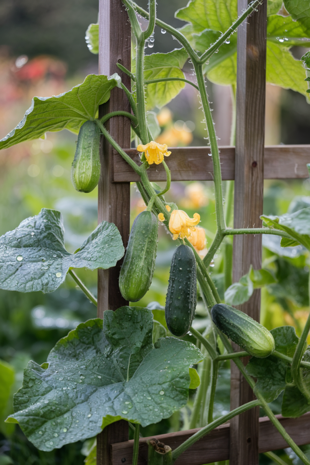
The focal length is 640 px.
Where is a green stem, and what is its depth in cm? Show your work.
Location: (212, 149)
Opposite edges: (198, 64), (224, 229)
Size in pixels = √((224 - 198)² + (229 - 64)²) = 167 px
Real size ≈ 21.5 cm
Depth = focal length × real size / size in pixels = 640 × 21.5 / 167 = 82.4 cm
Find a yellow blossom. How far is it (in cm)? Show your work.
Location: (154, 152)
Opposite edges: (136, 148), (169, 155)
Size in pixels = √((169 - 136)² + (155 - 148)²) = 34 px
Real size ≈ 4.0 cm
Depth = focal length × real size / size in pixels = 640 × 4.0 / 34 = 75.3 cm
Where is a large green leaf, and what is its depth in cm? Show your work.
Location: (104, 379)
Opposite edges: (9, 420), (192, 344)
Size in pixels = √((192 - 9)² + (420 - 344)²) = 198 px
Real size ≈ 23.1 cm
Depth = focal length × real size / size in pixels = 640 × 23.1 / 198 = 74.7 cm
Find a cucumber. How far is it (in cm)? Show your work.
Location: (181, 291)
Opposite edges: (178, 335), (184, 245)
Size in pixels = √((184 - 178)² + (335 - 245)²) = 90 px
Real size ≈ 10.5 cm
Depth = focal length × real size / size in pixels = 640 × 10.5 / 90 = 74.7 cm
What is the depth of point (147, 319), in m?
0.783
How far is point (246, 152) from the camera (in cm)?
89.8
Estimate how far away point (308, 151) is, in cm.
99.2
